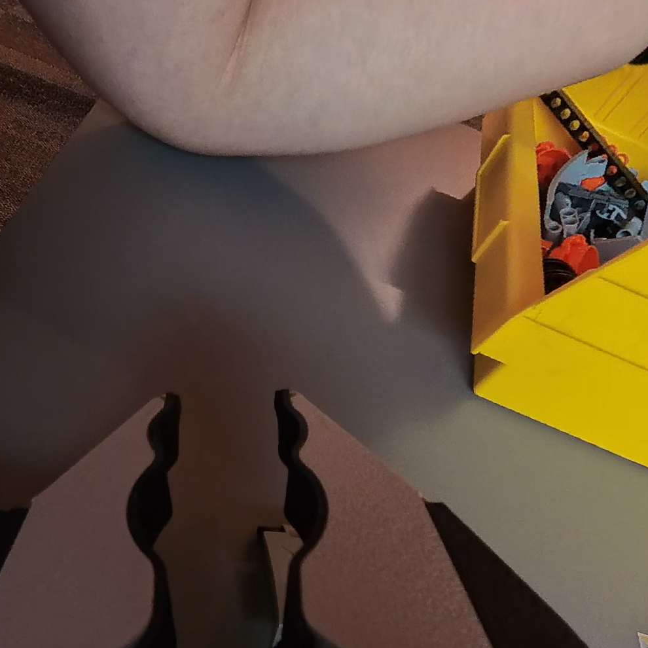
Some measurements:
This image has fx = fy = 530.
How far is the point at (333, 254) to the grey table at (152, 258)? Reply in plain English. -> The point at (333, 254) and the grey table at (152, 258) are 3.7 in apart.
Of the grey table at (152, 258) and the point at (333, 254), which is a longer way from the camera? Reply in plain English. -> Looking at the grey table at (152, 258) and the point at (333, 254), the one further back is the point at (333, 254).
Looking at this photo, what's the depth of the point at (504, 50)? Reply in plain English. -> Measured from the camera, the point at (504, 50) is 10.1 in away.
What's the range from the camera to the point at (374, 580)? Reply in plain English. -> Along the camera's viewing axis, the point at (374, 580) is 3.0 in out.
Tell me how far into the scene the point at (564, 601) sits, measured from the camera. Reply in plain English. -> Relative to the camera, the point at (564, 601) sits at a depth of 7.8 in.
How far is the point at (634, 516) from the point at (504, 50)? Reply in plain English. -> The segment joining the point at (634, 516) and the point at (504, 50) has a length of 8.0 in.
